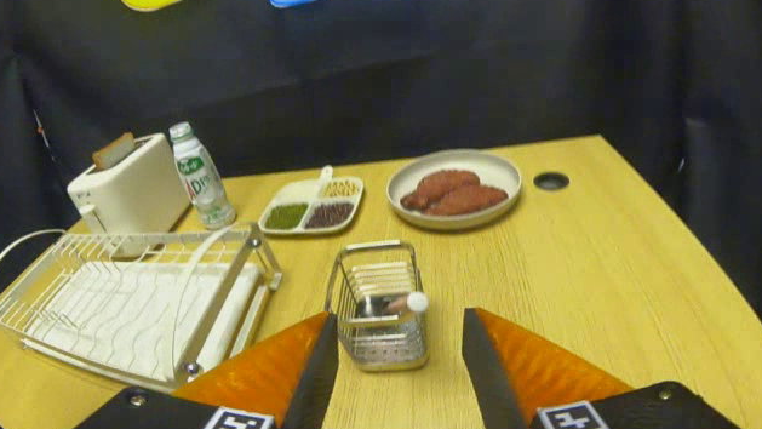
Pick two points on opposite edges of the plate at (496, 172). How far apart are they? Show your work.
Real span ≈ 20.0 cm
Edge pixels: (388, 189), (520, 189)
Span in pixels = 520 - 388 = 132 px
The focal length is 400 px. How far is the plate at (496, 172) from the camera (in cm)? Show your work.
Distance from the camera = focal length · real span / span in pixels = 400 · 20.0 / 132 = 60.6 cm
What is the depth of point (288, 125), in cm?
81.1
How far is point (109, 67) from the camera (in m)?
0.728
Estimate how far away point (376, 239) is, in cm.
52.2
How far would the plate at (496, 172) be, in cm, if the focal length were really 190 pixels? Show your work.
Distance from the camera = focal length · real span / span in pixels = 190 · 20.0 / 132 = 28.8 cm
